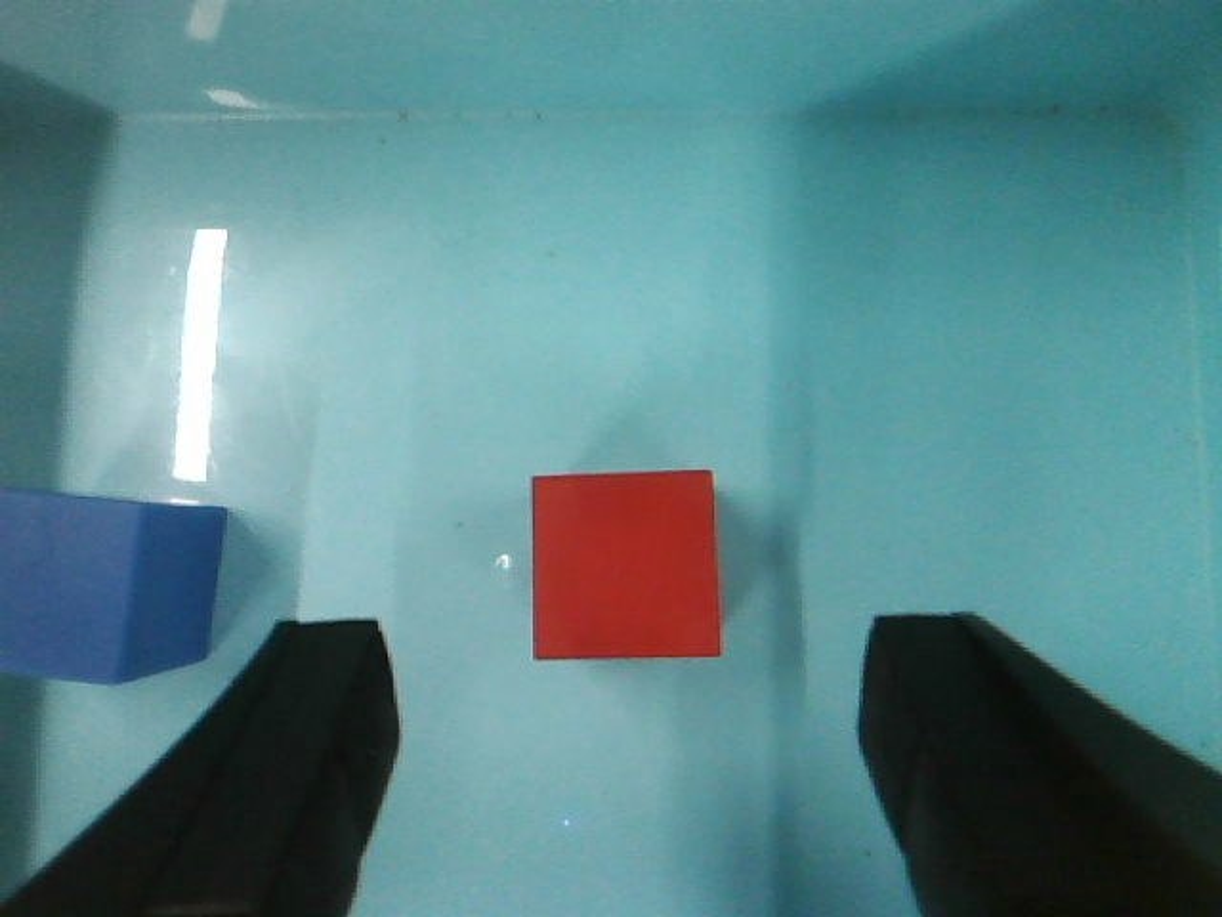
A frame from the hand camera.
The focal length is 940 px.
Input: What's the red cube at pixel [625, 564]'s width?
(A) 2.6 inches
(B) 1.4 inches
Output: B
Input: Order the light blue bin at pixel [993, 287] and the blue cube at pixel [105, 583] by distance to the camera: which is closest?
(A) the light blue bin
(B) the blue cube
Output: B
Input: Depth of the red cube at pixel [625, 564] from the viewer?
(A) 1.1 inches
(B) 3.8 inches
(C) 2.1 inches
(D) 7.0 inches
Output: D
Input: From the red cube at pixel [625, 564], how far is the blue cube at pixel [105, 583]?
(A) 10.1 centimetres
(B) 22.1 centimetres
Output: A
